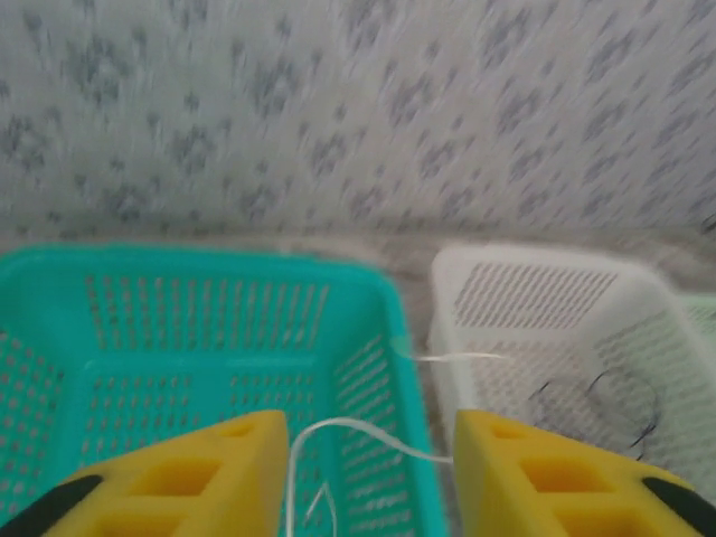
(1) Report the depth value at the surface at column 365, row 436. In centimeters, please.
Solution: 31.4 cm
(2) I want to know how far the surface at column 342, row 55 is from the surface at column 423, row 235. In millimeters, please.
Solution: 251 mm
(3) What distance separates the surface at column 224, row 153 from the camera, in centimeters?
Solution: 36.9 cm
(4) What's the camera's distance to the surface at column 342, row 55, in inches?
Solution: 12.7 in
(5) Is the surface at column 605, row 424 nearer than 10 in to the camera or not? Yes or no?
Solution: no
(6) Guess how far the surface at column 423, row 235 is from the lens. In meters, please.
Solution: 0.526 m
